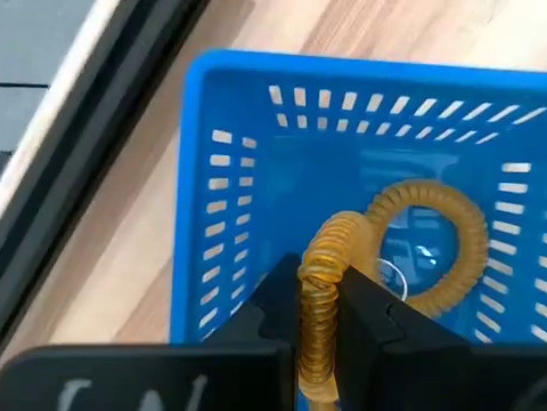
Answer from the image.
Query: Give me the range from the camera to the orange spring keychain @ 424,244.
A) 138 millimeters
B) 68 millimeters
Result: A
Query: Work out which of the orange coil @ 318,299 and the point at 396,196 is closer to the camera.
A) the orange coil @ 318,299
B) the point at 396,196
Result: A
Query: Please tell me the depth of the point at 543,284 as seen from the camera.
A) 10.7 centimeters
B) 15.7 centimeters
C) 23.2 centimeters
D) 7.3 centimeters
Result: A
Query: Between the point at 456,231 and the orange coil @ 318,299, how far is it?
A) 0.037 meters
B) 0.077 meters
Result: B
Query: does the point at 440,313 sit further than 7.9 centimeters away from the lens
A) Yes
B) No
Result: A
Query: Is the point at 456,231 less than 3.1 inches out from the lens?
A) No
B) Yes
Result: A
